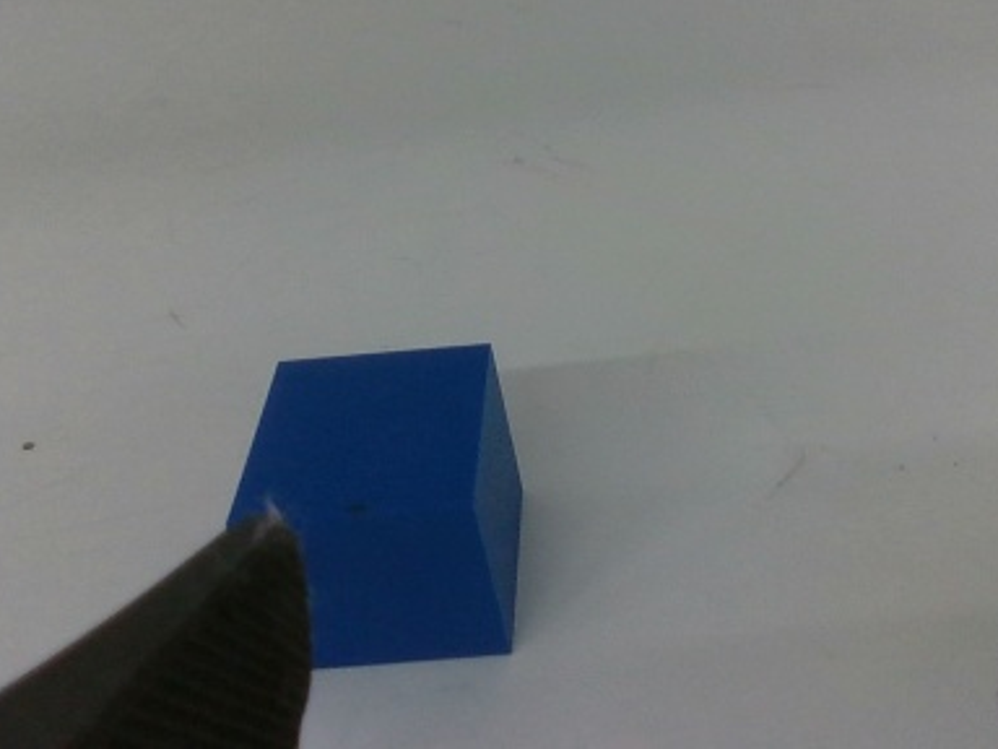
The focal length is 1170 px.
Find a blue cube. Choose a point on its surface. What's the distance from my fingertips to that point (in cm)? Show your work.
Where the fingertips would meet: at (665, 592), depth ≈ 11.9 cm
Blue cube: at (383, 466), depth ≈ 25.0 cm
Ahead = object depth − fingertip depth = 25.0 − 11.9 = 13.1 cm
Right of the fingertips ≈ -5.3 cm
Down from the fingertips ≈ 0.8 cm
Distance = √(ahead² + right² + down²) = √(13.1² + (-5.3)² + 0.8²) = 14.2 cm
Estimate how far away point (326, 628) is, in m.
0.263
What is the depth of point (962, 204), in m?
0.391
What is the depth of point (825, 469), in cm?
30.5
